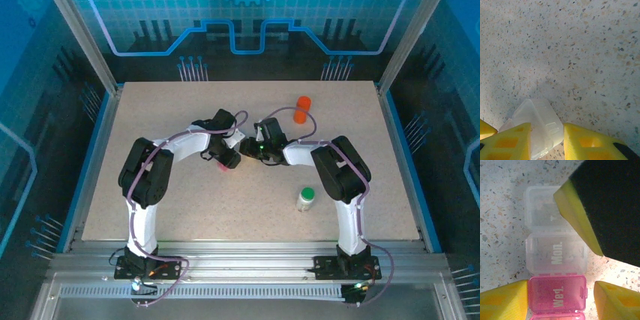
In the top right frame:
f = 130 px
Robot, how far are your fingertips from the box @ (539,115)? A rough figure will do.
I'd put it at 1 cm.
